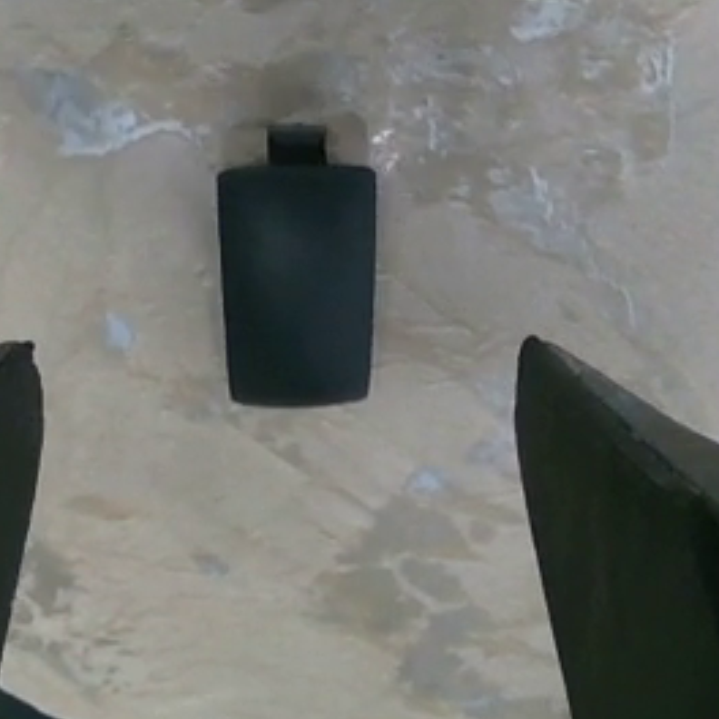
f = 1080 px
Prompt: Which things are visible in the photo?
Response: A dark, flat, roughly rectangular piece with a small tab, a patterned beige surface and two dark gripper fingers are visible.

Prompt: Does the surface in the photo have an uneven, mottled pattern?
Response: Yes, the surface has an uneven, mottled pattern.

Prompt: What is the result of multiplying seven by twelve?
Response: Eighty-four.

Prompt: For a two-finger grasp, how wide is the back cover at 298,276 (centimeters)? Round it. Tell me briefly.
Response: Best guess: 3 centimetres.

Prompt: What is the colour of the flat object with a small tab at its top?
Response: The flat object is black, with a slight bluish tint.

